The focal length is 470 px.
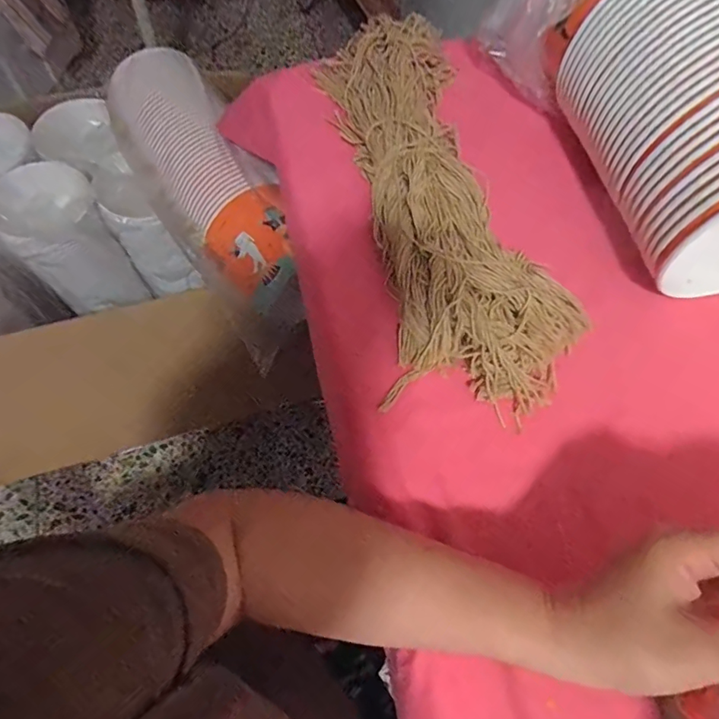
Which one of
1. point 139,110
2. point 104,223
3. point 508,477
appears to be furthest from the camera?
point 104,223

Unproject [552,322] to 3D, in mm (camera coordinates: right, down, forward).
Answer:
(146, -28, 359)

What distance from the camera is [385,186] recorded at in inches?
16.01

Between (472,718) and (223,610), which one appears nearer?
(223,610)

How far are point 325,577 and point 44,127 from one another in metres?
0.957

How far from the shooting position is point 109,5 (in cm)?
170.3

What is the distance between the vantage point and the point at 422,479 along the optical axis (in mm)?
330

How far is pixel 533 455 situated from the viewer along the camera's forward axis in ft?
1.135

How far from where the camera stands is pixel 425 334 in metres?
0.351

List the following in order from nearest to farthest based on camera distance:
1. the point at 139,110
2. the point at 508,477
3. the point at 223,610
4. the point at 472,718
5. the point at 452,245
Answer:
1. the point at 223,610
2. the point at 472,718
3. the point at 508,477
4. the point at 452,245
5. the point at 139,110

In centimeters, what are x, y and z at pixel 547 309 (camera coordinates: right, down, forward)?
(14.4, -3.8, 36.4)

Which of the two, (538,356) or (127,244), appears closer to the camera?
(538,356)

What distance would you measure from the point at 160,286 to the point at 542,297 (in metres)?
0.831

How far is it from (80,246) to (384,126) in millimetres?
639

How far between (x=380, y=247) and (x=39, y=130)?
817 millimetres

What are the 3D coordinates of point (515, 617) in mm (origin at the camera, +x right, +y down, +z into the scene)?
(79, 131, 242)

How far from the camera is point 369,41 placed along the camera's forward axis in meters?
0.477

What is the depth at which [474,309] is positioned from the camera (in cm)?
34.7

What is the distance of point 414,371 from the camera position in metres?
0.354

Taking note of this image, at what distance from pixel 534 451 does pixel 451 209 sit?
20.5 cm

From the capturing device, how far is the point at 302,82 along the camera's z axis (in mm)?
484

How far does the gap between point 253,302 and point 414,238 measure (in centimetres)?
30.3

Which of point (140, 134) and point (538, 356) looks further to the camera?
point (140, 134)
